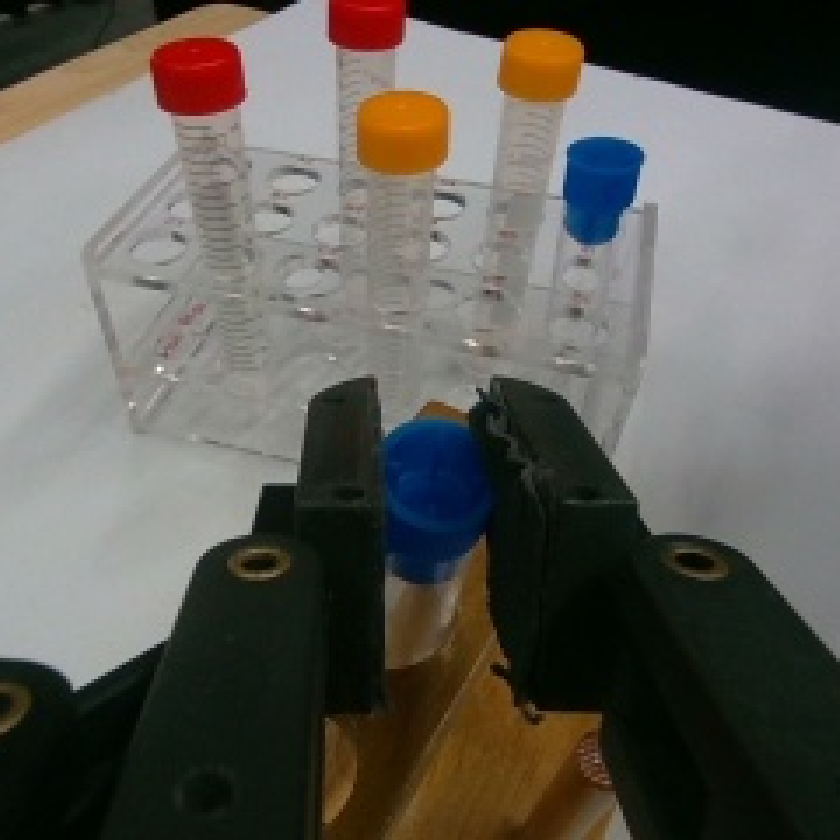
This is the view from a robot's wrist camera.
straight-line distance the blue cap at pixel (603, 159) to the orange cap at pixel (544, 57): 0.047 m.
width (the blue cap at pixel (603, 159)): 0.015 m.
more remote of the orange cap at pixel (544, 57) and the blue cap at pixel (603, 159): The orange cap.
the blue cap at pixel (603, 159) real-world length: 0.022 m.
